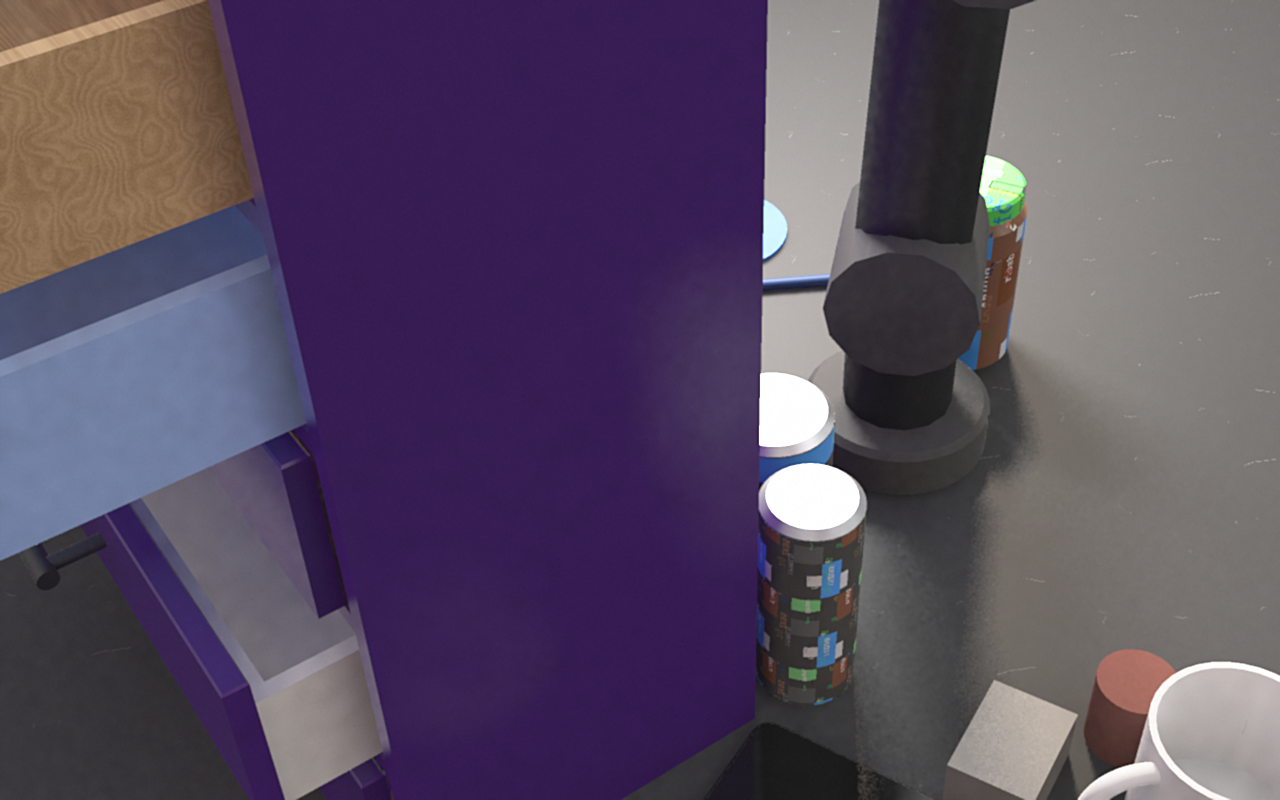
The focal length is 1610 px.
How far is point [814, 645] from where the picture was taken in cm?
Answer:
~82 centimetres
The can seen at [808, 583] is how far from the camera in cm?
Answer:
~79 centimetres
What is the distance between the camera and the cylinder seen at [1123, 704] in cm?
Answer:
~79 centimetres
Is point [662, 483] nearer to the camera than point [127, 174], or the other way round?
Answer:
Point [127, 174]
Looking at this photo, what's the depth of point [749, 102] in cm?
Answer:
~60 centimetres
